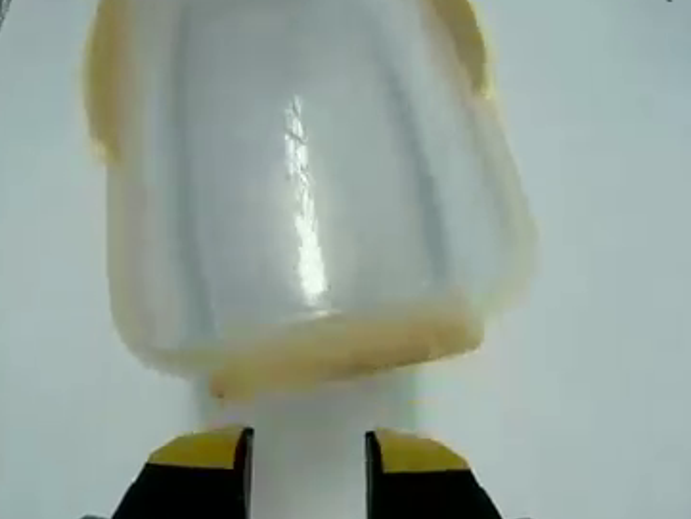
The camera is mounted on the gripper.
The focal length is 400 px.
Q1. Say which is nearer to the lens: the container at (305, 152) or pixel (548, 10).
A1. the container at (305, 152)

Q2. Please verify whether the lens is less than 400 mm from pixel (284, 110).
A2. yes

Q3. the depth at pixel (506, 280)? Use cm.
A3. about 16.7 cm

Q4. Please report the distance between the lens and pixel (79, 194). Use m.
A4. about 0.160 m

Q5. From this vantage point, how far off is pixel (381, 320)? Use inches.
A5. about 6.3 in

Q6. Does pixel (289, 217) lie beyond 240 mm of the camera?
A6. no

